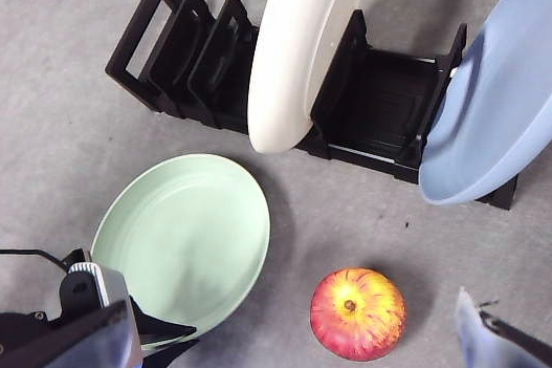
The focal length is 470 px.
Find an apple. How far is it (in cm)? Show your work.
Position in the image: (358, 310)
Edges: (310, 315), (405, 315)
Span in pixels = 405 − 310 = 95 px
True span ≈ 7.0 cm
Distance = focal length × true span ÷ span in pixels = 470 × 7.0 ÷ 95 = 34.6 cm
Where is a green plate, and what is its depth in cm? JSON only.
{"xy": [183, 232], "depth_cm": 48.6}
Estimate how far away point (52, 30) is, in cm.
64.8
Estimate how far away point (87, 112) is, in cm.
58.1
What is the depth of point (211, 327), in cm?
42.5
